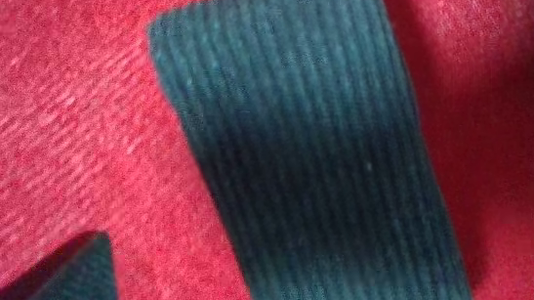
fingertips to the sponge seen at (312,154) along approach axis (cm): 2
Tool tip up/down in camera frame to the sponge seen at (312,154): up
